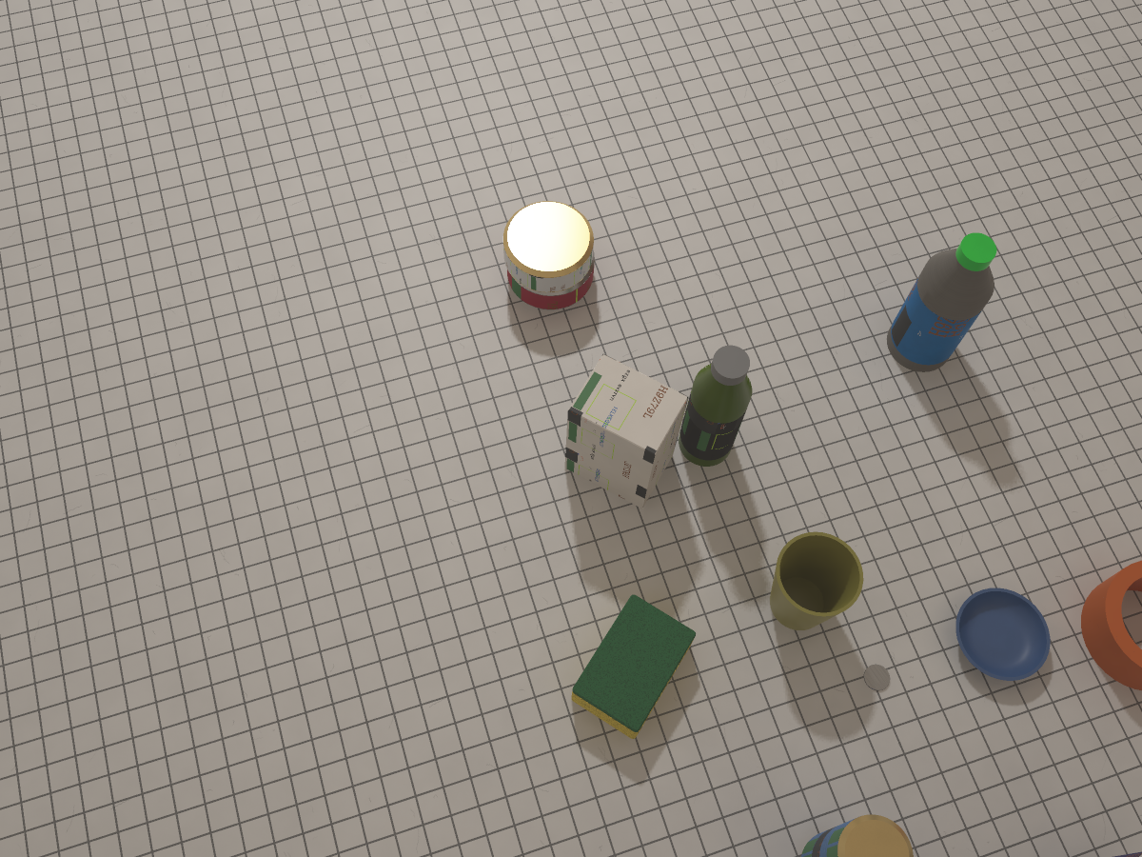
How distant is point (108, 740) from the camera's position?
3.124 ft

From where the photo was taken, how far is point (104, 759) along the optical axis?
946mm

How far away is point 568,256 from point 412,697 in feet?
1.373

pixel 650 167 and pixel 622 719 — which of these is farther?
pixel 650 167

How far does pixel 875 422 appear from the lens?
3.574ft

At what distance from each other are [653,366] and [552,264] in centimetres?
13.8

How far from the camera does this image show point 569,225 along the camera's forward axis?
42.82 inches

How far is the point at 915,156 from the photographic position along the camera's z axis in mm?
1218

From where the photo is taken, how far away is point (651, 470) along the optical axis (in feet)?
3.163

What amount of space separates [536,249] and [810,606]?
15.98 inches

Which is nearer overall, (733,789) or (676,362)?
(733,789)

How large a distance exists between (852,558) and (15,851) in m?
0.706

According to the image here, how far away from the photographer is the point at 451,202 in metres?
1.179

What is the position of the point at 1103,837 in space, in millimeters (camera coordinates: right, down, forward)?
(432, 332, 941)

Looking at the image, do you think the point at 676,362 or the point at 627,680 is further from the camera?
the point at 676,362

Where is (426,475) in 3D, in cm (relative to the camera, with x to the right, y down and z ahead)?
(-13.1, 4.3, 105.5)

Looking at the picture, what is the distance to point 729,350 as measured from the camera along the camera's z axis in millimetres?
935
